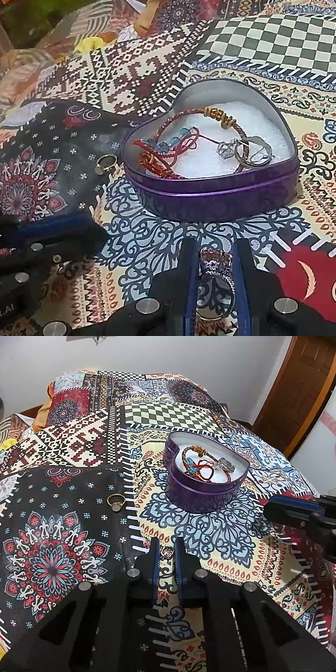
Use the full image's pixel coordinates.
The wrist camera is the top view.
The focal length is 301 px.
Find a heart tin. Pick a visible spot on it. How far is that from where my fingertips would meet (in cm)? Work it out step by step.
Where the fingertips would meet: pixel (212, 257), depth ≈ 12.9 cm
Heart tin: pixel (214, 188), depth ≈ 15.2 cm
Ahead = object depth − fingertip depth = 15.2 − 12.9 = 2.3 cm
Right of the fingertips ≈ 0.1 cm
Down from the fingertips ≈ -3.0 cm
Total distance = √(ahead² + right² + down²) = √(2.3² + 0.1² + (-3.0)²) = 3.8 cm
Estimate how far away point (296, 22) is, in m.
0.29
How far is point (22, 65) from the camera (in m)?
0.81
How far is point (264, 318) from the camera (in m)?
0.08
